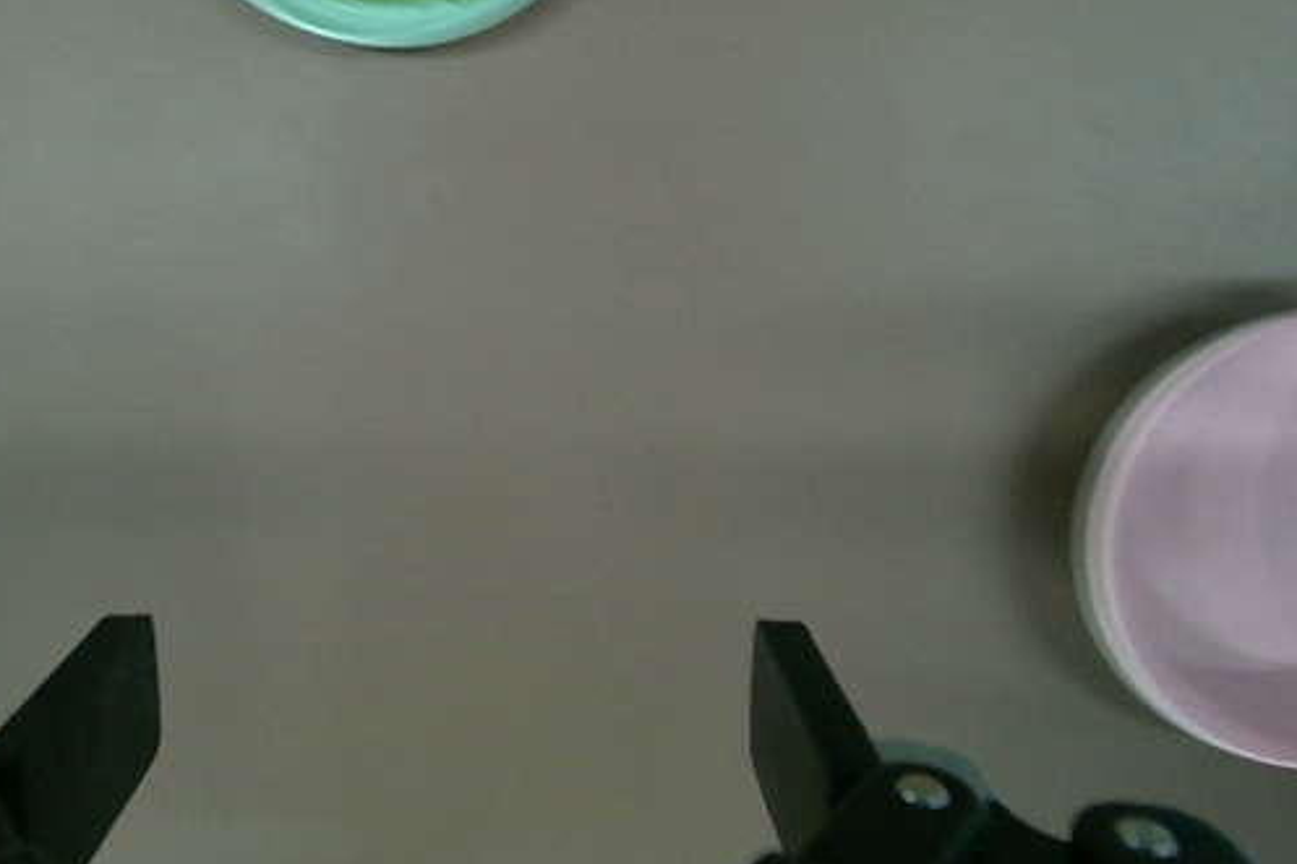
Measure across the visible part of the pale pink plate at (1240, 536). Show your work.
Real size ~ 17.4 cm
Edges: (1208, 340), (1208, 742)
Apparent size = 742 - 340 = 402 px
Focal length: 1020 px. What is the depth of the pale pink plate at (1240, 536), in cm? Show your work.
Depth = focal length * real size / apparent size = 1020 * 17.4 / 402 = 44.1 cm
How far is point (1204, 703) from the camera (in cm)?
43.9
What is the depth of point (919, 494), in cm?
47.1
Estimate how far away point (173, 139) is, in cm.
48.6
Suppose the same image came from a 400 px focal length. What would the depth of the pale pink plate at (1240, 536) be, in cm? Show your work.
Depth = focal length * real size / apparent size = 400 * 17.4 / 402 = 17.3 cm
